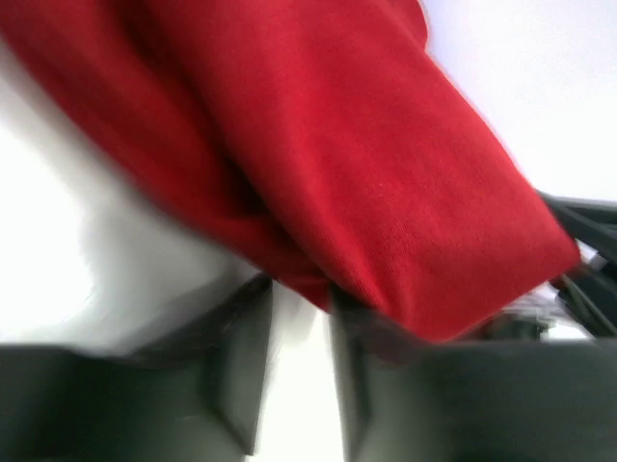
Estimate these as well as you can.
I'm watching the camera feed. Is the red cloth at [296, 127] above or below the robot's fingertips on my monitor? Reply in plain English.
The red cloth at [296, 127] appears above the robot's fingertips in the photo.
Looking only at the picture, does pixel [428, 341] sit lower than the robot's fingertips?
Yes.
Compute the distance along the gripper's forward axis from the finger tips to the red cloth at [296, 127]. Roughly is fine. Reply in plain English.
15 millimetres from the fingertips.
